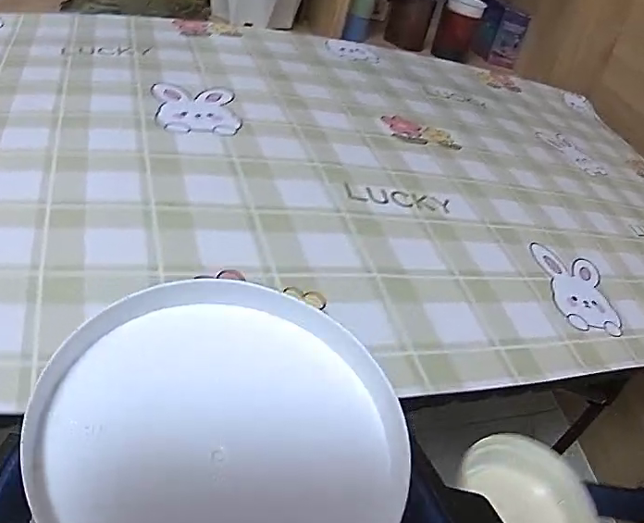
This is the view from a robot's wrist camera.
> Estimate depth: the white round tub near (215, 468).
around 9 cm
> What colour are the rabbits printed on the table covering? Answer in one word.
White
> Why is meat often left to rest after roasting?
Resting lets the juices settle back through the meat, so fewer run out when it is cut.
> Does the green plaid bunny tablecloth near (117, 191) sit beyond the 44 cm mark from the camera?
no
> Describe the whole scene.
A table with a checked covering printed with cartoon rabbits and lettering fills most of the view. A round white object is in front at the near edge, with another pale round item at the lower right. Several containers stand at the far side of the table near a wooden surface.
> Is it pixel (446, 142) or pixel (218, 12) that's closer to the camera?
pixel (446, 142)
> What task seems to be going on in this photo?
A round white object is being held or moved at the edge of a table.
